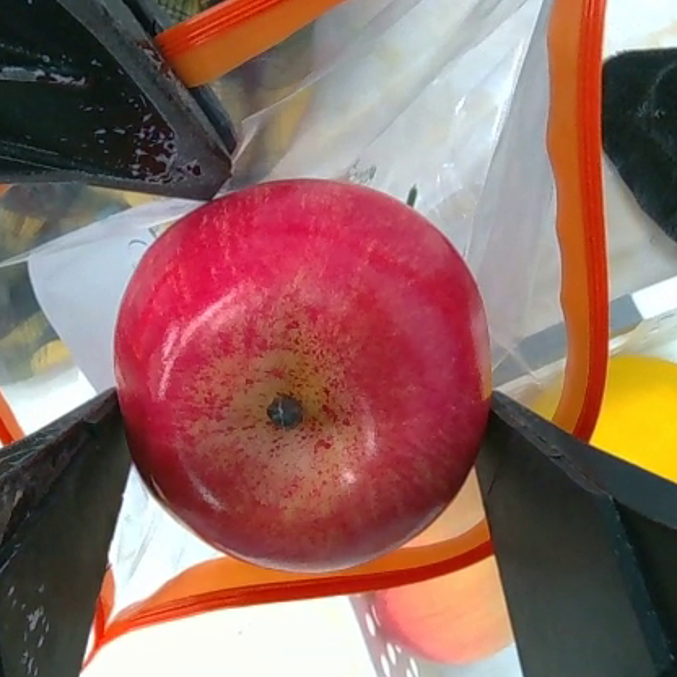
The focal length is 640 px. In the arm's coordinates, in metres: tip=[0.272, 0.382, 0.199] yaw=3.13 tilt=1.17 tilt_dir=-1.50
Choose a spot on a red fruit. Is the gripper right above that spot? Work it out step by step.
Red fruit: pixel (301, 332)
Going straight down, the gripper lands at: (306, 401)
Offset right in the image ≈ 0.008 m
Offset up in the image ≈ 0.004 m
Image right, in the arm's axes = (cos(yaw), sin(yaw)) = (cos(3.13), sin(3.13)) = (-1.000, 0.012)
Image up, in the arm's axes = (-sin(yaw), cos(yaw)) = (-0.012, -1.000)
Move = offset right · image right + offset up · image up = 0.008 · (-1.000, 0.012) + 0.004 · (-0.012, -1.000) = (-0.008, -0.004) m
New position = tip + move = (0.272, 0.382) + (-0.008, -0.004) = (0.264, 0.378) m
Distance to move = √((-0.008)² + (-0.004)²) = 0.009 m
Lined up (within 0.02 m)? 0.009 < 0.02, so yes
